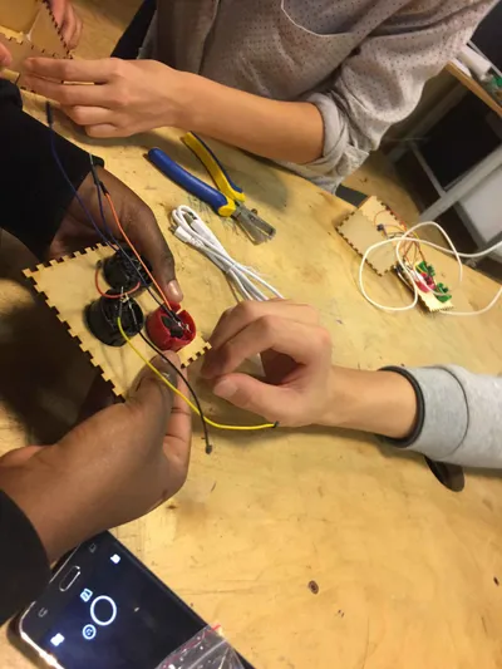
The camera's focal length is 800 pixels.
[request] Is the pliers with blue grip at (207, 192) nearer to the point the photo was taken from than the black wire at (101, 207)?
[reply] No
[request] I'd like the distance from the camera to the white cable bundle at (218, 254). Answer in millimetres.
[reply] 697 mm
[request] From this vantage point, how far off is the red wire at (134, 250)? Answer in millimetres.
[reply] 603 mm
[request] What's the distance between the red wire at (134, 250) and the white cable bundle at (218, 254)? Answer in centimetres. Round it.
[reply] 11 cm
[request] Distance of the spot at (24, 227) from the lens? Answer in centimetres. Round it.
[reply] 59 cm
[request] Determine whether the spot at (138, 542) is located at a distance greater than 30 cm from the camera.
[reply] Yes
